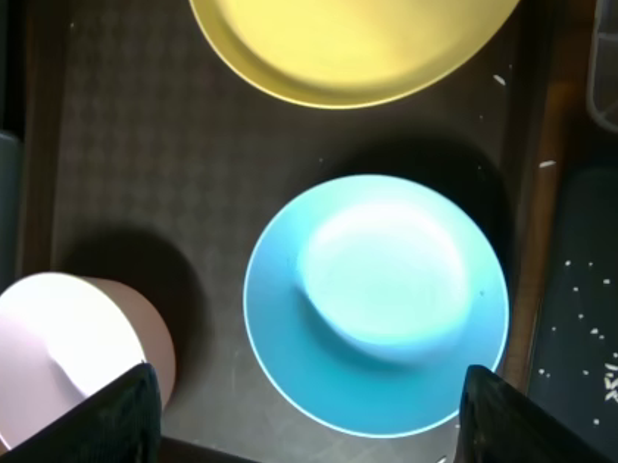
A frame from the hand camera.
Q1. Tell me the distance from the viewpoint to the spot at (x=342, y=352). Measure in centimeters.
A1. It's about 26.3 cm away.

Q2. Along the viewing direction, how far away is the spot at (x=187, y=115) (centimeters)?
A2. Roughly 28.6 cm.

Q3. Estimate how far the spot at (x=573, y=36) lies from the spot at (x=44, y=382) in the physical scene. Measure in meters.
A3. The distance is about 0.364 m.

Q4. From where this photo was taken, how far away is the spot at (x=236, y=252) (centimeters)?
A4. 28.2 cm or so.

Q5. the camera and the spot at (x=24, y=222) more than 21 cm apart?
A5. yes

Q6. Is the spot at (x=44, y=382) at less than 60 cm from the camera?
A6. yes

